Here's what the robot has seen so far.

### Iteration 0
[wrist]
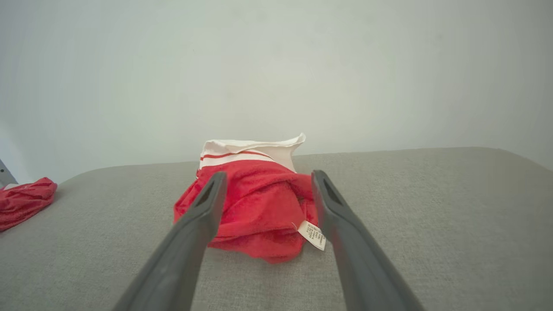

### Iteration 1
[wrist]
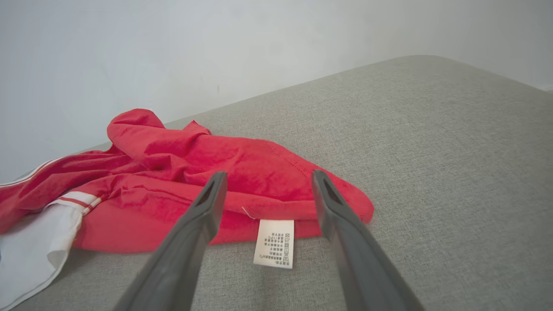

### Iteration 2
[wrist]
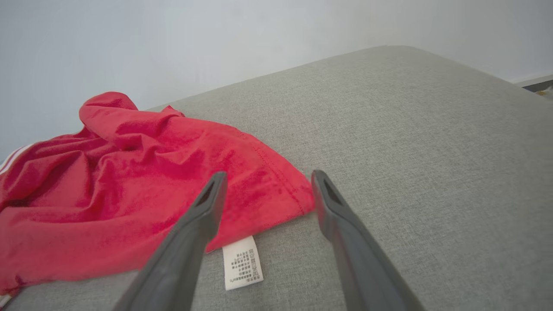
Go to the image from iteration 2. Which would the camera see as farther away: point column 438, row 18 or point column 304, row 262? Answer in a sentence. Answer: Point column 438, row 18 is further away.
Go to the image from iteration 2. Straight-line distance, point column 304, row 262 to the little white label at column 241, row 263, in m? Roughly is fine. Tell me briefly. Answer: roughly 0.04 metres
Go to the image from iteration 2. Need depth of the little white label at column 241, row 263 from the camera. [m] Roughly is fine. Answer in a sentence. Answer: It's 0.15 metres away.
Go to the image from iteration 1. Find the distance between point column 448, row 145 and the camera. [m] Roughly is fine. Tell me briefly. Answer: Looks like 0.19 metres.
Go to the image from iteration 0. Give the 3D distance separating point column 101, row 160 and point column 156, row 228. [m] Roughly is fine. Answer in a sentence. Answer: They're about 0.69 metres apart.
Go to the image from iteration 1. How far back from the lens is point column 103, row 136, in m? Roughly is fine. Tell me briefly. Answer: Around 0.65 metres.
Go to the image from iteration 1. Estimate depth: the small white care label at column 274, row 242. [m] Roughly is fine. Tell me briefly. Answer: Roughly 0.15 metres from the viewpoint.
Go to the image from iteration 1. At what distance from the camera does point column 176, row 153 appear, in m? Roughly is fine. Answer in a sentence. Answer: It's 0.22 metres away.
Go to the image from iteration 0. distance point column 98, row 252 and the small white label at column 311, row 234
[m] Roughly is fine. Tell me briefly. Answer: Just about 0.28 metres.
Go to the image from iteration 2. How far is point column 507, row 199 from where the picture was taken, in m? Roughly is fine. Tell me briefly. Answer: Close to 0.14 metres.
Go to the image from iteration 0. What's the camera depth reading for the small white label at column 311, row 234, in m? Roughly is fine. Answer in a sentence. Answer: The small white label at column 311, row 234 sits about 0.22 metres away.
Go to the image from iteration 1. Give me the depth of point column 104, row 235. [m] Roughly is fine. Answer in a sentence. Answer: The camera is 0.19 metres from point column 104, row 235.
